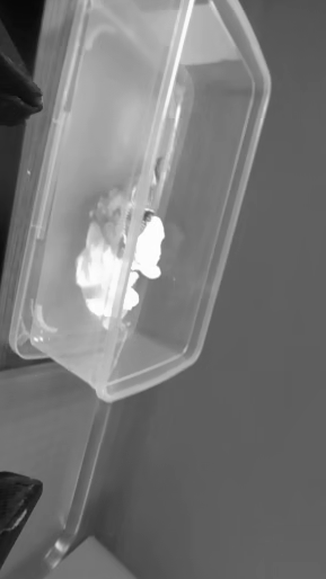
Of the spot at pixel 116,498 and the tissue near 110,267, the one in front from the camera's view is the tissue near 110,267.
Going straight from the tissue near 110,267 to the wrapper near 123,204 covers 45 millimeters.
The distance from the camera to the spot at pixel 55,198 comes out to 296 millimeters.
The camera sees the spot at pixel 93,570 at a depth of 495 millimeters.
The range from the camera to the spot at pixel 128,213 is 247 millimeters.
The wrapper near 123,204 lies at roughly 250 millimeters from the camera.
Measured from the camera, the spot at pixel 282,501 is 549 millimeters away.
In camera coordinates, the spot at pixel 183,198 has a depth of 427 millimeters.
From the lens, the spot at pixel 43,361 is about 347 millimeters away.
